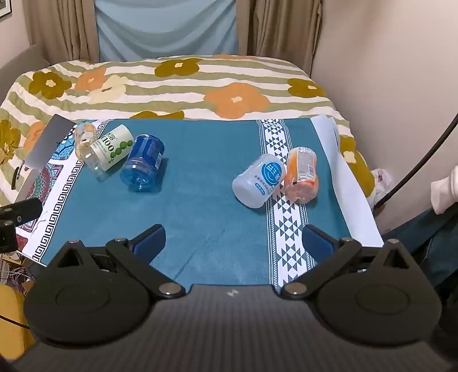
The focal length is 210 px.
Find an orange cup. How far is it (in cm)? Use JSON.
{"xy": [302, 176], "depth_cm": 32.2}
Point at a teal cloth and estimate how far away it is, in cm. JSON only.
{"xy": [206, 200], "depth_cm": 35.6}
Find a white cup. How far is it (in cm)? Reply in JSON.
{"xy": [258, 183], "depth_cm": 31.0}
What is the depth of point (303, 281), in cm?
6.1
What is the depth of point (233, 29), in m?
1.326
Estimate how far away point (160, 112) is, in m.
0.828
